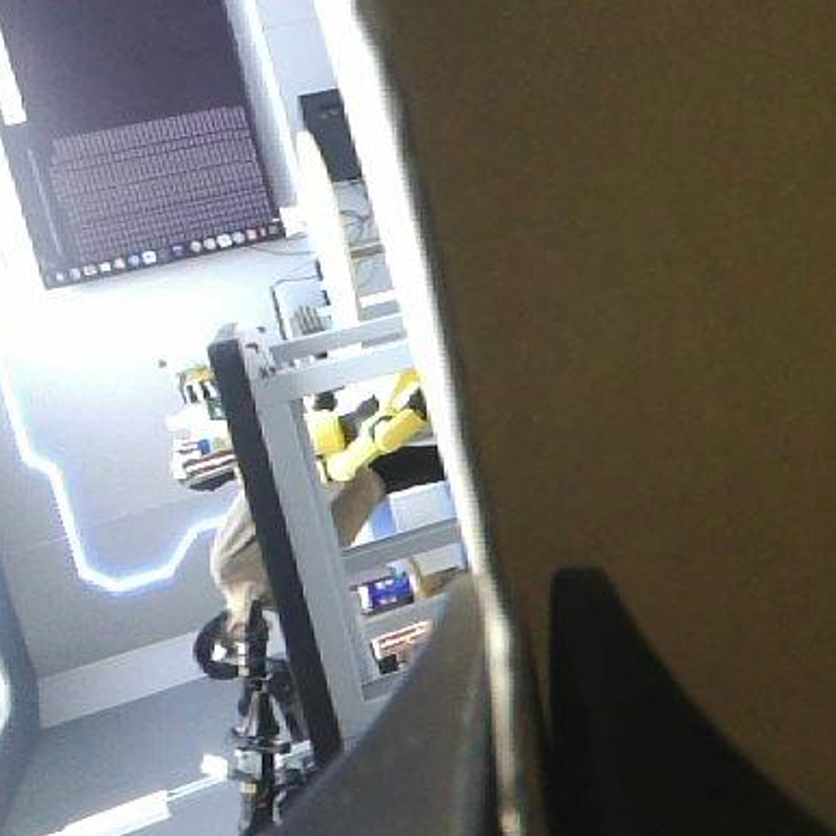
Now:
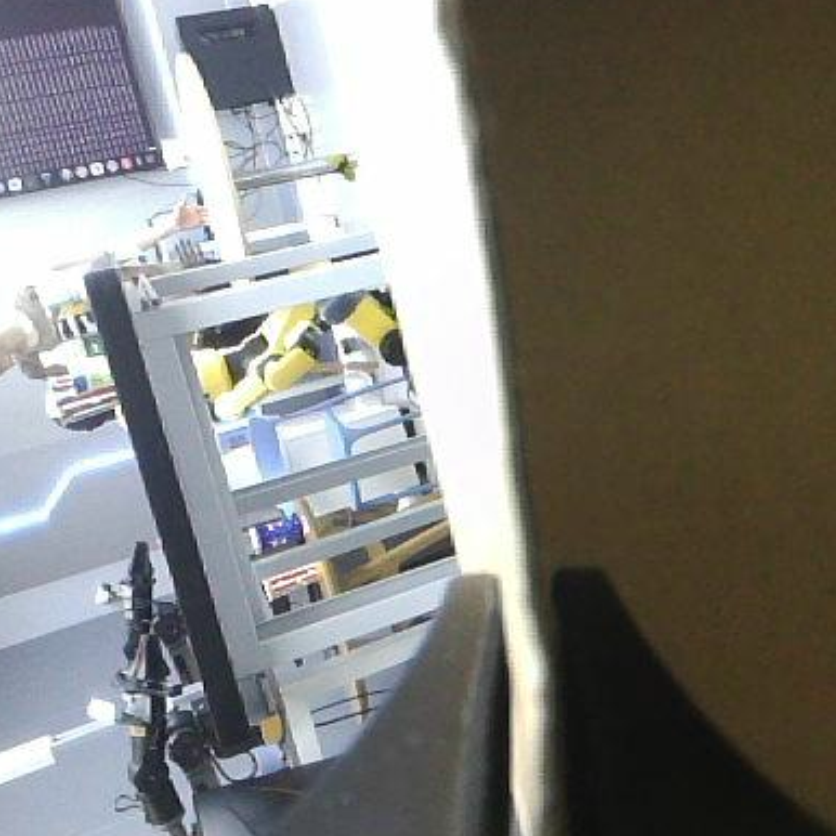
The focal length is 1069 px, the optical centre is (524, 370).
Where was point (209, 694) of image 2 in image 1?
[315, 752]
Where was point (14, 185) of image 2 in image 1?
[148, 257]
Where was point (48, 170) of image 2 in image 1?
[180, 242]
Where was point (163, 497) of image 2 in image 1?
[275, 554]
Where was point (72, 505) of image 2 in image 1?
[195, 563]
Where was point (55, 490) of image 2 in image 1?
[179, 548]
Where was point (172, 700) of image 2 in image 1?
[281, 758]
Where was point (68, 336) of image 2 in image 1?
[193, 401]
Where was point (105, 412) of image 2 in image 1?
[225, 473]
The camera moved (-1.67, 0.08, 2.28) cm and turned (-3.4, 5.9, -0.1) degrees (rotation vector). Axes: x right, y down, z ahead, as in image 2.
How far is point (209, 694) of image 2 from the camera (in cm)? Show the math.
Match in image 1: (315, 752)
Lens distortion: small
Corrected for the turn = (315, 752) rotated by (3.4, -5.9, 0.1) degrees = (203, 690)
Parallax in x = 203 - 209 = -6 px, too small to triangulate
Depth ~ 193.0 cm
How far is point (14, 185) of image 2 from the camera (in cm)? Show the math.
Match in image 1: (148, 257)
Lens distortion: small
Corrected for the turn = (148, 257) rotated by (3.4, -5.9, 0.1) degrees = (16, 185)
Parallax in x = 16 - 14 = 2 px, too small to triangulate
Depth ~ 604.3 cm
